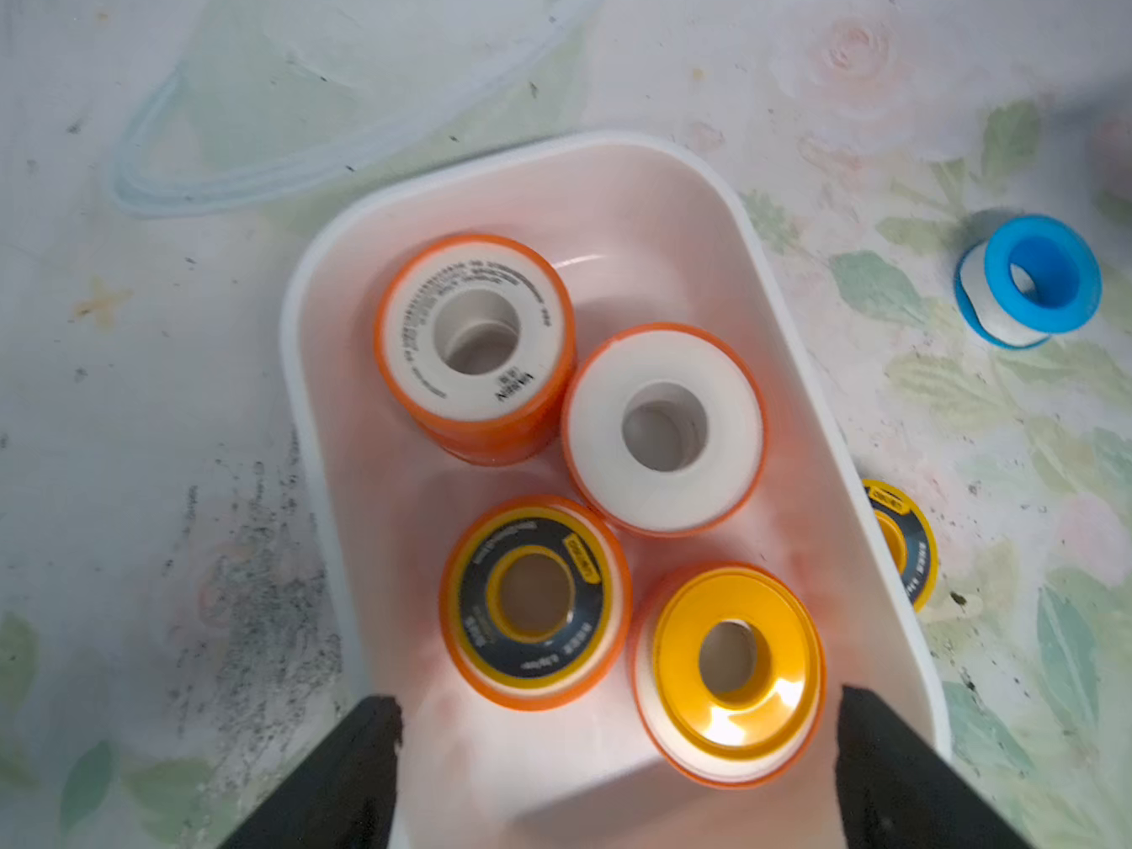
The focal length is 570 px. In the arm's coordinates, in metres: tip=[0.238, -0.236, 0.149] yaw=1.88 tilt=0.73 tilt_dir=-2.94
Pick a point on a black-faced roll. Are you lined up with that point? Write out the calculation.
Black-faced roll: at (536, 600)
Where the gripper would land if lowered vertically: (587, 616)
Gap right in the picture: about -0.018 m
Gap up in the picture: about 0.004 m
Picture right, in the arm's axes = (cos(yaw), sin(yaw)) = (cos(1.88), sin(1.88)) = (-0.304, 0.953)
Picture up, in the arm's axes = (-sin(yaw), cos(yaw)) = (-0.953, -0.304)
Move = gap right * picture right + gap up * picture up = -0.018 * (-0.304, 0.953) + 0.004 * (-0.953, -0.304) = (0.002, -0.018) m
Target = tip + move = (0.238, -0.236) + (0.002, -0.018) = (0.240, -0.254) m
Length of the move = sqrt(0.002^2 + (-0.018)^2) = 0.018 m
Lined up (within 0.02 m)? 0.018 < 0.02, so yes
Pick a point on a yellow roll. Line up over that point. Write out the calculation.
Yellow roll: at (729, 676)
Where the gripper would land if lowered vertically: (587, 616)
Gap right in the picture: about 0.052 m
Gap up in the picture: about -0.022 m
Picture right, in the arm's axes = (cos(yaw), sin(yaw)) = (cos(1.88), sin(1.88)) = (-0.304, 0.953)
Picture up, in the arm's axes = (-sin(yaw), cos(yaw)) = (-0.953, -0.304)
Move = gap right * picture right + gap up * picture up = 0.052 * (-0.304, 0.953) + (-0.022) * (-0.953, -0.304) = (0.005, 0.056) m
Target = tip + move = (0.238, -0.236) + (0.005, 0.056) = (0.243, -0.180) m
Length of the move = sqrt(0.005^2 + 0.056^2) = 0.056 m
Lined up before the move (within 0.02 m)? 0.056 >= 0.02, so no
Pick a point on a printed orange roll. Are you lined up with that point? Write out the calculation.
Printed orange roll: at (476, 347)
Where the gripper would land if lowered vertically: (587, 616)
Gap right in the picture: about -0.044 m
Gap up in the picture: about 0.091 m
Picture right, in the arm's axes = (cos(yaw), sin(yaw)) = (cos(1.88), sin(1.88)) = (-0.304, 0.953)
Picture up, in the arm's axes = (-sin(yaw), cos(yaw)) = (-0.953, -0.304)
Move = gap right * picture right + gap up * picture up = -0.044 * (-0.304, 0.953) + 0.091 * (-0.953, -0.304) = (-0.073, -0.070) m
Target = tip + move = (0.238, -0.236) + (-0.073, -0.070) = (0.165, -0.306) m
Length of the move = sqrt((-0.073)^2 + (-0.070)^2) = 0.101 m
Lined up (within 0.02 m)? 0.101 >= 0.02, so no
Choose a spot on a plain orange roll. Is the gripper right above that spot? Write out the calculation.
Plain orange roll: at (666, 429)
Where the gripper would land if lowered vertically: (587, 616)
Gap right in the picture: about 0.031 m
Gap up in the picture: about 0.063 m
Picture right, in the arm's axes = (cos(yaw), sin(yaw)) = (cos(1.88), sin(1.88)) = (-0.304, 0.953)
Picture up, in the arm's axes = (-sin(yaw), cos(yaw)) = (-0.953, -0.304)
Move = gap right * picture right + gap up * picture up = 0.031 * (-0.304, 0.953) + 0.063 * (-0.953, -0.304) = (-0.069, 0.010) m
Target = tip + move = (0.238, -0.236) + (-0.069, 0.010) = (0.169, -0.226) m
Length of the move = sqrt((-0.069)^2 + 0.010^2) = 0.070 m
Lined up (within 0.02 m)? 0.070 >= 0.02, so no
